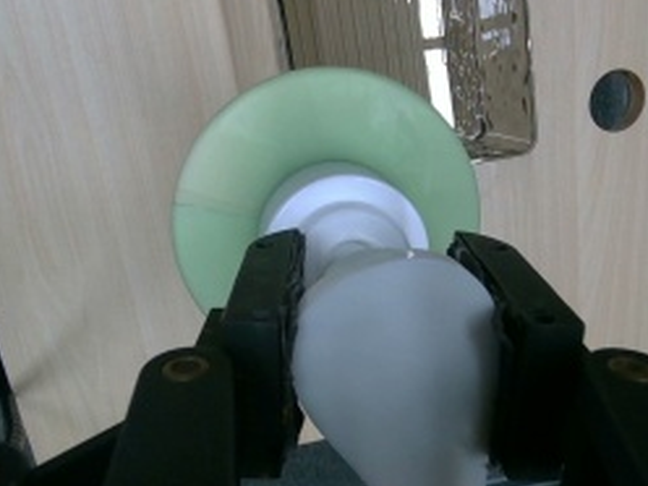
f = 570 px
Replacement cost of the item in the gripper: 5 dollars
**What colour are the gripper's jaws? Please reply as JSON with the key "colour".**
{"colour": "black"}

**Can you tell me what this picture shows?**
A black gripper holds a smooth, rounded pale grey object above a green round item with a white centre, on a light wood-look surface with a shiny brownish object behind.

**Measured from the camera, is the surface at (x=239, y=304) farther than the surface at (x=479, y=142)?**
no

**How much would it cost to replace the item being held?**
5 dollars

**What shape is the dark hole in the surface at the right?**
Round

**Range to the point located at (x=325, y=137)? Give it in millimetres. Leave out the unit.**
159

